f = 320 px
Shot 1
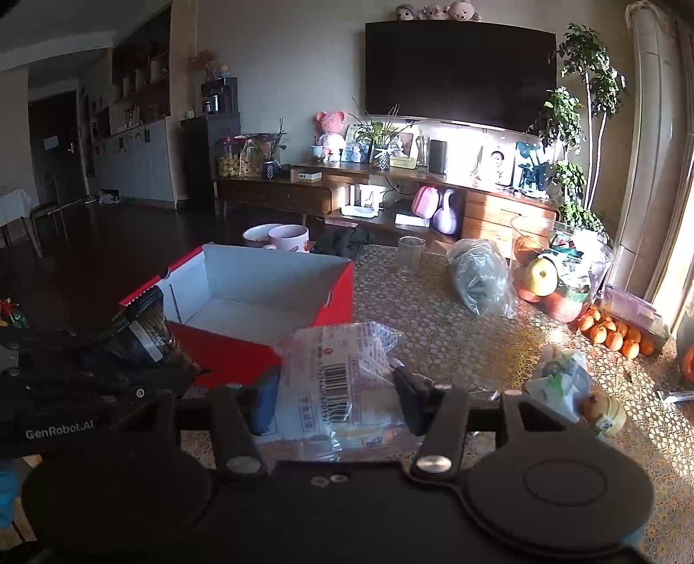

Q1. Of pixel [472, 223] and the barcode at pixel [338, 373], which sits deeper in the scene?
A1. pixel [472, 223]

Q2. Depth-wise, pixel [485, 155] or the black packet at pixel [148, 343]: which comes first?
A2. the black packet at pixel [148, 343]

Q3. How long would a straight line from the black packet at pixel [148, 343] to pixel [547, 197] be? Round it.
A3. 6 ft

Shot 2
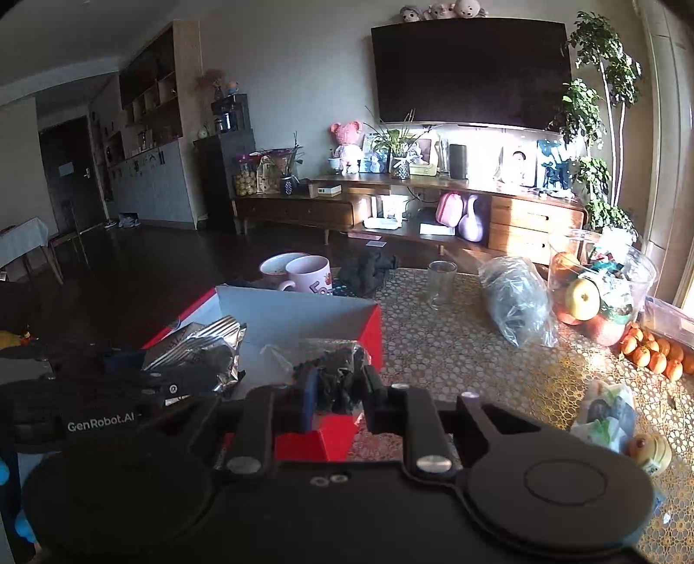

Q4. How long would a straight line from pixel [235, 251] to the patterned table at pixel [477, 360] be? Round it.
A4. 7 ft

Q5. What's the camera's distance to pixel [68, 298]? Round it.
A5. 7 ft

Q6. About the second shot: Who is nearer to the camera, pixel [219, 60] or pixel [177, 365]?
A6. pixel [177, 365]

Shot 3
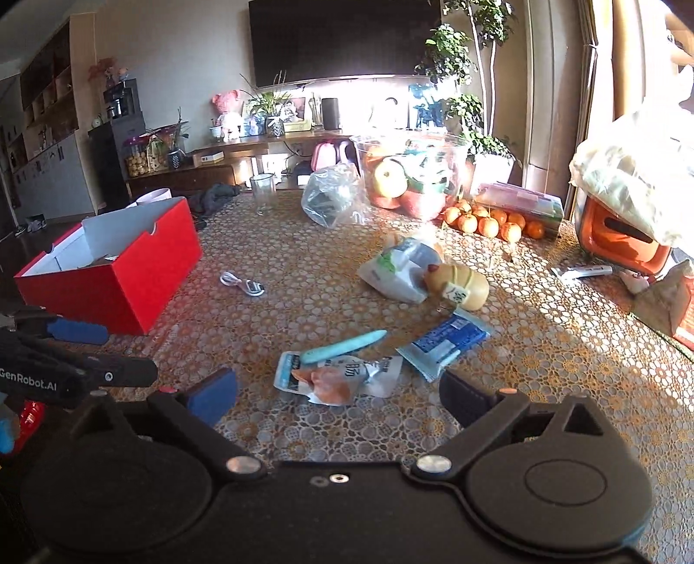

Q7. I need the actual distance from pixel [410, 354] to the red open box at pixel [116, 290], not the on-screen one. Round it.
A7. 1 ft

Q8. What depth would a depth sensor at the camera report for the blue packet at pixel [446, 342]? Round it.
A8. 1 ft

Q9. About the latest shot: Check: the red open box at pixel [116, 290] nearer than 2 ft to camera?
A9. yes

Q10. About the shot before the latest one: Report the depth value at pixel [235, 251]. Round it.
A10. 8 ft

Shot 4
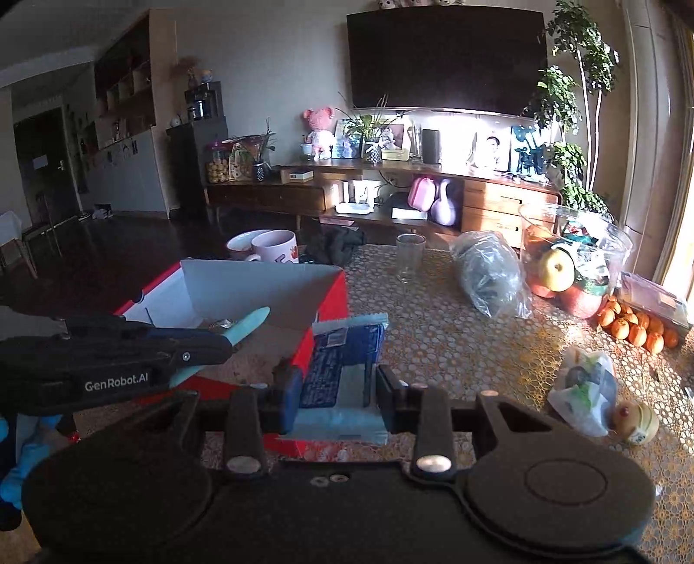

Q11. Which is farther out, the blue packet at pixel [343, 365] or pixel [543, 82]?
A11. pixel [543, 82]

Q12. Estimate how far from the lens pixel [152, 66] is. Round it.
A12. 7 ft

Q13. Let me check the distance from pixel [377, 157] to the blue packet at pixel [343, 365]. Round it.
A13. 6 ft

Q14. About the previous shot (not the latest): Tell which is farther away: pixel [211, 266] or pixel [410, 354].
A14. pixel [211, 266]

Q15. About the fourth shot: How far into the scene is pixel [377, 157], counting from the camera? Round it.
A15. 6 ft

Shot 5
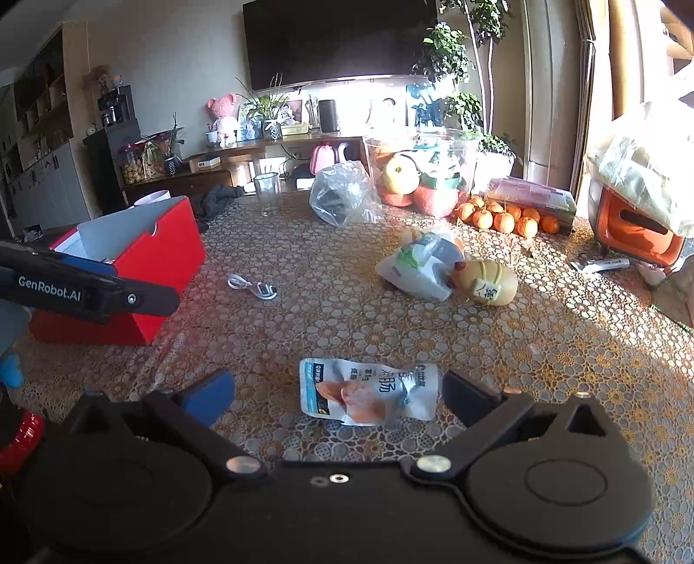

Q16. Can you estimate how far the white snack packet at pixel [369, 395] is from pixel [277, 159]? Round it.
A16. 7 ft

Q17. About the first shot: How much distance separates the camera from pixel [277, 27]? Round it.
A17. 6 ft

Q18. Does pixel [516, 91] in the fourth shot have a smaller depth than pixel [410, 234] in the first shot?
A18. yes

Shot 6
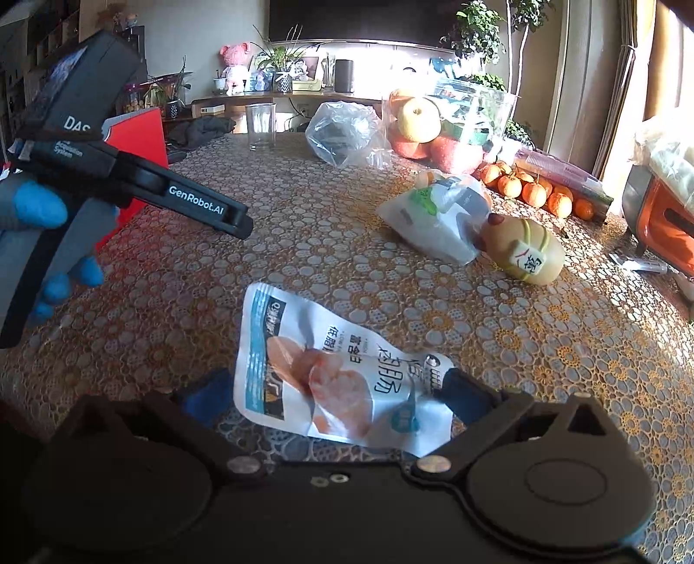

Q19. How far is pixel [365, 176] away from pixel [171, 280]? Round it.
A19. 1 ft

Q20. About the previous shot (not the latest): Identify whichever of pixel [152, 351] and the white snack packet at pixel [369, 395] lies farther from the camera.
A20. pixel [152, 351]

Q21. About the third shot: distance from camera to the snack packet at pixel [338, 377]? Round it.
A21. 1 ft

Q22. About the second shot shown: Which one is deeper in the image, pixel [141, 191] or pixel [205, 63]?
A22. pixel [141, 191]

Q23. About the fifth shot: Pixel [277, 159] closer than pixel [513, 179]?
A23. no

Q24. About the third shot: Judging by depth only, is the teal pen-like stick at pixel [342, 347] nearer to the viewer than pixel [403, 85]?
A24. yes

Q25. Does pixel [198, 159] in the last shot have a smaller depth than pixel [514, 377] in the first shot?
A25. no

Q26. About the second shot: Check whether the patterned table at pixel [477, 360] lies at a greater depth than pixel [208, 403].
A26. yes

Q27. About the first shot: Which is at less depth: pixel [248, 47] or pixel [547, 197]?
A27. pixel [547, 197]

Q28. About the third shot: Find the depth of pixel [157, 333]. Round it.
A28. 1 ft

